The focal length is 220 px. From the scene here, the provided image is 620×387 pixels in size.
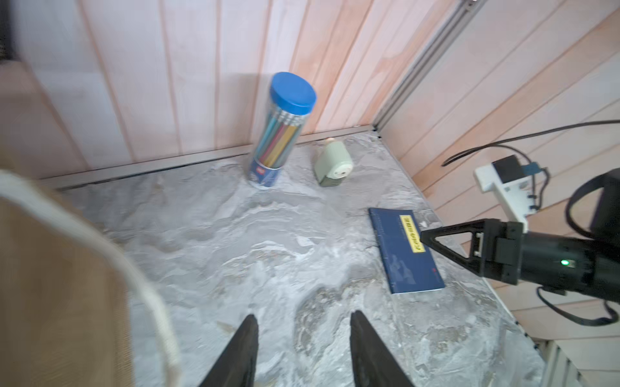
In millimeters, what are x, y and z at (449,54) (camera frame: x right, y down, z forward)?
(367, -343, 550)

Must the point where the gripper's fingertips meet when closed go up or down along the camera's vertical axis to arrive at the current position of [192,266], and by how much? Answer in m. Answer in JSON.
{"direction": "down", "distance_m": 0.047}

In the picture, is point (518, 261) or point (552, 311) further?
point (552, 311)

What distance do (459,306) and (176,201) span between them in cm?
61.8

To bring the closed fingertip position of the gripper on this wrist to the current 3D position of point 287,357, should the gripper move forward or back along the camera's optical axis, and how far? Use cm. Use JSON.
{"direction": "forward", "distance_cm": 22.4}

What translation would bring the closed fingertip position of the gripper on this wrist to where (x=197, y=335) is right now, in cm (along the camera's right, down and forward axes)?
(-14.4, 12.4, 19.8)

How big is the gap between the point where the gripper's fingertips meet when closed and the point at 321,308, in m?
0.305

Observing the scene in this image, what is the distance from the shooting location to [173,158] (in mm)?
416

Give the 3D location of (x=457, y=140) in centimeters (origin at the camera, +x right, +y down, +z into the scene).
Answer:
(41.7, -14.7, 58.9)

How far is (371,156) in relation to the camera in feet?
2.068

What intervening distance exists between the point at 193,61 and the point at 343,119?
0.422 metres

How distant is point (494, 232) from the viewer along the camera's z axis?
0.251 meters

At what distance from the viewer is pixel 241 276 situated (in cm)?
34.9

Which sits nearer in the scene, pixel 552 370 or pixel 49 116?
pixel 49 116

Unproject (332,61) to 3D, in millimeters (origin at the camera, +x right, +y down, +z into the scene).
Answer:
(59, -268, 453)

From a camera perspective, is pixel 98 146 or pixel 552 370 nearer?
pixel 98 146

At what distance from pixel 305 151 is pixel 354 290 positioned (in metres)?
0.314

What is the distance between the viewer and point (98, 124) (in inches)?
12.32

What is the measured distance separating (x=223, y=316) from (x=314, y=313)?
0.143 m

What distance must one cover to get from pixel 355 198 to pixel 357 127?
0.278m

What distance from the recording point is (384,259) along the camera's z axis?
46.1cm

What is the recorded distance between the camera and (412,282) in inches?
17.93

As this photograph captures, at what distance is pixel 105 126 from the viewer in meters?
0.320

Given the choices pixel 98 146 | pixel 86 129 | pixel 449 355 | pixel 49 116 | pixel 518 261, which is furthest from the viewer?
pixel 449 355

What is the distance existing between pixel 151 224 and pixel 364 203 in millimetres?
430

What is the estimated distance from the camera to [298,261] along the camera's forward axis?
0.396 m

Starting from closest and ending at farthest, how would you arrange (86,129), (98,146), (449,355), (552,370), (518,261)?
(518,261) < (86,129) < (98,146) < (449,355) < (552,370)
